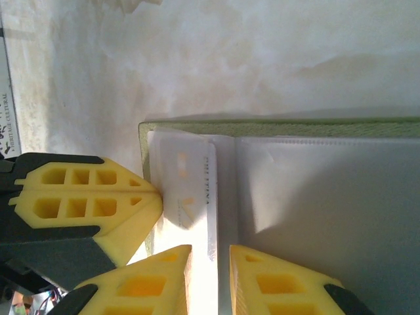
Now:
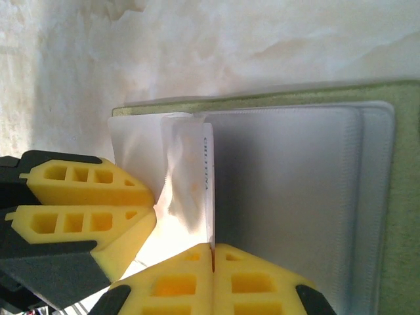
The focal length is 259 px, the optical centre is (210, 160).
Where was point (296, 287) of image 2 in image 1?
on the gripper
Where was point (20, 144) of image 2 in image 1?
[39, 133]
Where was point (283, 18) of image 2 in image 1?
[346, 25]
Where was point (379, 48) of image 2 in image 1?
out of view
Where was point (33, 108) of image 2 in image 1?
[48, 101]
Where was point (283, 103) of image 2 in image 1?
[337, 137]
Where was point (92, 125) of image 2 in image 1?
[106, 127]
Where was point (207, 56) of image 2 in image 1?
[238, 65]
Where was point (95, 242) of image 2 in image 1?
moved
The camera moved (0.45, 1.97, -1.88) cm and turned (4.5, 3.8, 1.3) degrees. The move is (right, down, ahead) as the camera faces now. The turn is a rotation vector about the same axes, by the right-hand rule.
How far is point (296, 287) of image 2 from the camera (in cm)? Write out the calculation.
In image 1: it moves with the camera, so can't triangulate
Depth by eye ≈ 6.2 cm
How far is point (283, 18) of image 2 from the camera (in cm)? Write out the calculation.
In image 1: (346, 25)
Lens distortion: small
Corrected for the turn = (346, 25) rotated by (-4.5, -3.8, -1.3) degrees = (318, 51)
Shift in x = 318 − 283 = 35 px
Pixels from centre = 318 − 210 = 108 px
Depth = (focal length × move right − pixels from centre × move ahead) ÷ shift = (259 × 0.45 − 108 × (-1.88)) ÷ 35 = (116.55 − (-203.04)) ÷ 35 = 319.59 ÷ 35 = 9.1 cm
